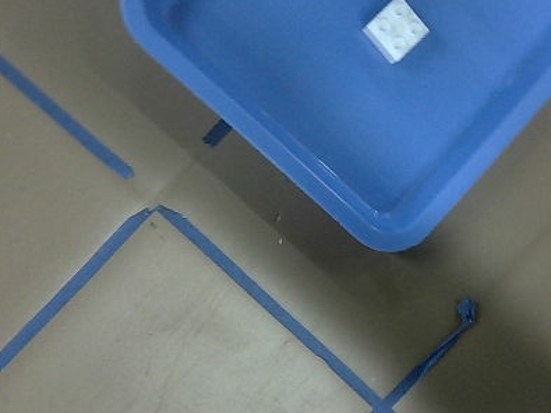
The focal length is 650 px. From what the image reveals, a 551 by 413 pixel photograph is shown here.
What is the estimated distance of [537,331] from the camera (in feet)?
1.655

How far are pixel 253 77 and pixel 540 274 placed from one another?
0.272 metres

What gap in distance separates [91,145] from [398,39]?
23.0 centimetres

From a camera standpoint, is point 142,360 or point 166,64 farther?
point 142,360

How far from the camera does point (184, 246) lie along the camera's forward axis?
0.489m

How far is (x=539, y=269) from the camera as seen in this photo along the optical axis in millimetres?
499

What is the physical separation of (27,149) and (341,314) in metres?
0.257

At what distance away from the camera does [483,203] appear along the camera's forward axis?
0.492 meters

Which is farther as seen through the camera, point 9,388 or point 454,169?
point 9,388

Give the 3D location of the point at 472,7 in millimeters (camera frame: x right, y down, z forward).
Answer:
(146, -147, 474)

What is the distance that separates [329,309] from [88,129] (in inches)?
8.67

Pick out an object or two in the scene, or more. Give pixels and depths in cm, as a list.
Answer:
- tray [310,108]: 47.8 cm

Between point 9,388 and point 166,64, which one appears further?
point 9,388

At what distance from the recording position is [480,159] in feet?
1.503

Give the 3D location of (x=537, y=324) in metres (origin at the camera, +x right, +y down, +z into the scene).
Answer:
(0.212, 0.095, 0.504)

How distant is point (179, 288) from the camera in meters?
0.492

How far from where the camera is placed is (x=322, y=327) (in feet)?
1.636

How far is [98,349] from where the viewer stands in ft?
1.625
